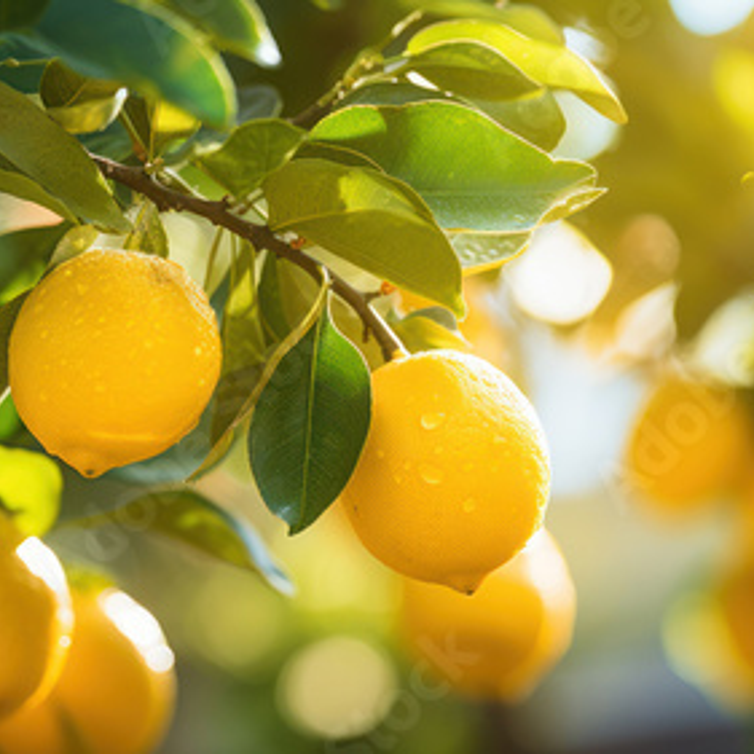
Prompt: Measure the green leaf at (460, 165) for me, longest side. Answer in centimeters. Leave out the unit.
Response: 8

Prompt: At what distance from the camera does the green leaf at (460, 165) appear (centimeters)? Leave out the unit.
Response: 52

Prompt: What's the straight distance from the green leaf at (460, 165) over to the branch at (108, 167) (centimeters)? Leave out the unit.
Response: 10

